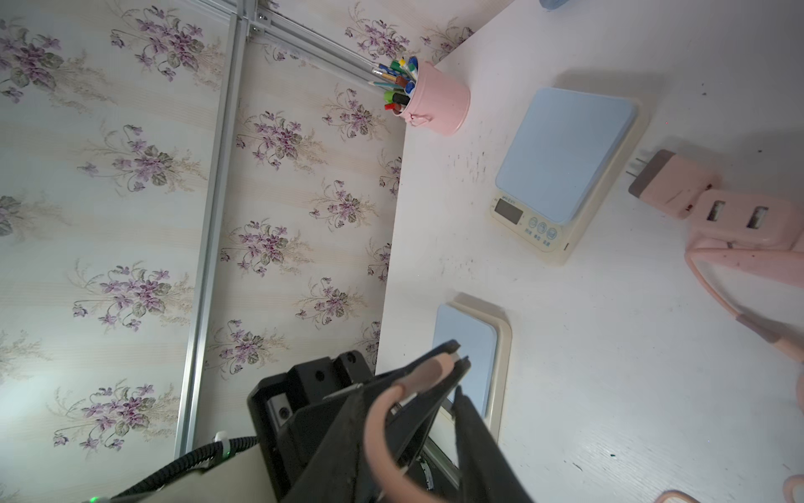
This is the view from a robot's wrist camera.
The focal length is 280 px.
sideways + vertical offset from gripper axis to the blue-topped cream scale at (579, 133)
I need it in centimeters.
Right by 18.5 cm, then up by 5.7 cm
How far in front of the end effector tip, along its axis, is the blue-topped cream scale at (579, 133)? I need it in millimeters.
Around 263 mm
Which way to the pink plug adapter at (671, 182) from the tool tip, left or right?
Right
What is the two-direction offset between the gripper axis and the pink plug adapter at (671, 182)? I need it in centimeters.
Right by 22.4 cm, then up by 2.9 cm
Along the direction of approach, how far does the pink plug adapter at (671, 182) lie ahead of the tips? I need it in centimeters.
Around 17.7 cm
